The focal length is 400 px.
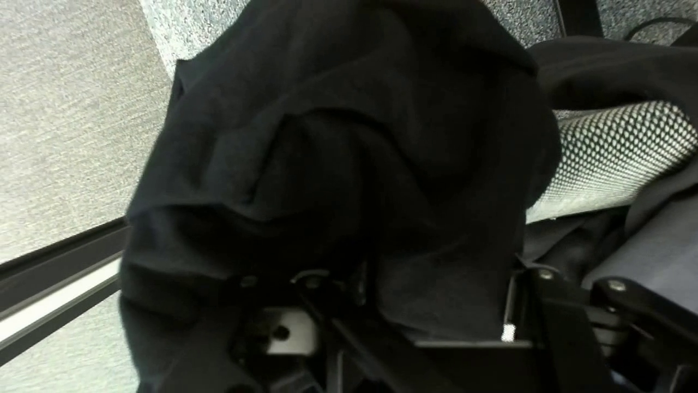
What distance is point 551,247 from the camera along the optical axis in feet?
0.83

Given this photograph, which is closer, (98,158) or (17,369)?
(98,158)

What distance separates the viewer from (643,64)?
16.2 centimetres

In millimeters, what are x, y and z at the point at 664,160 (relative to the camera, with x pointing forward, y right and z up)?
(157, 123, 15)

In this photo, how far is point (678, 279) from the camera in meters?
0.19

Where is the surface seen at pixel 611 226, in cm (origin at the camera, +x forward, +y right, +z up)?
(22.2, 14.4, -1.5)

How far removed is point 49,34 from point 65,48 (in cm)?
4.9

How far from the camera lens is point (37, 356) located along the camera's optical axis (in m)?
1.24

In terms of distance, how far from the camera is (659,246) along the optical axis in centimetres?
17.9

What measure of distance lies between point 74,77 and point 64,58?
51 millimetres

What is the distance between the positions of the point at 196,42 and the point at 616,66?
3.300 ft

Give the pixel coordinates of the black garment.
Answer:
[349,174]

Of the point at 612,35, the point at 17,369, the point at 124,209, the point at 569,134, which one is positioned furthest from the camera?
the point at 17,369

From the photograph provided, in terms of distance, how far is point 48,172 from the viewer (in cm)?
112.6

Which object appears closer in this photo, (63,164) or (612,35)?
(612,35)

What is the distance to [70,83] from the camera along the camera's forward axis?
1053mm

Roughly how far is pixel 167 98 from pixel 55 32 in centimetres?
32.3

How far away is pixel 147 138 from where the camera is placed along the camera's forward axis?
1.07m
